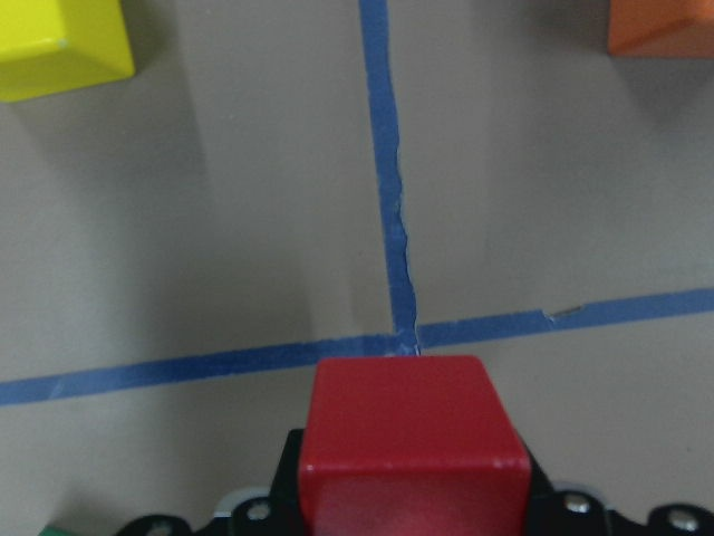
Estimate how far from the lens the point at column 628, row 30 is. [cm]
~17.1 cm
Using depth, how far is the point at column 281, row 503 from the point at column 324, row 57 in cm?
~14.4 cm
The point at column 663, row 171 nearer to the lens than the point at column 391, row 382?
no
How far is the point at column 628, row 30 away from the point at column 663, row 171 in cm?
~5.4 cm
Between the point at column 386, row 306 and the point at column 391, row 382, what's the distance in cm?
~5.7 cm
